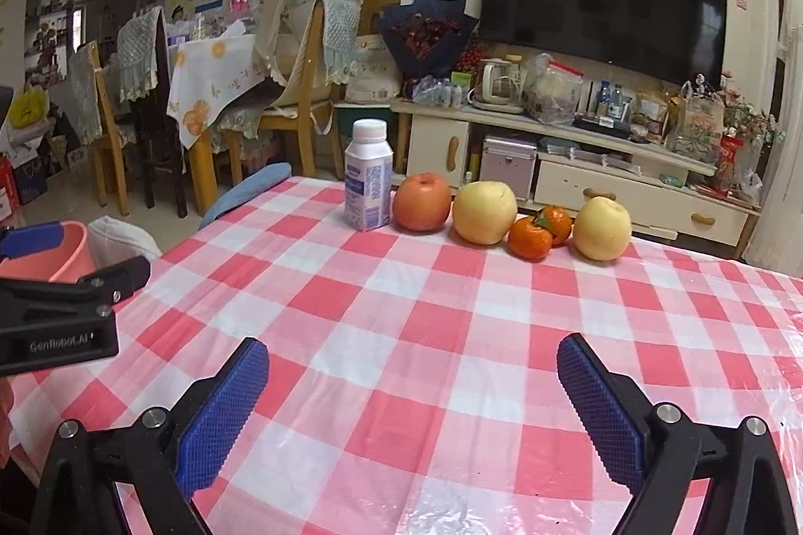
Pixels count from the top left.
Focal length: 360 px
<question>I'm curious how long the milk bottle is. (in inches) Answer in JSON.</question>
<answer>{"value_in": 5.5}</answer>
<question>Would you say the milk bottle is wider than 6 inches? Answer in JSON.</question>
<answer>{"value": false}</answer>
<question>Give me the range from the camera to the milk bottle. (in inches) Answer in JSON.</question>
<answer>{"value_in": 16.6}</answer>
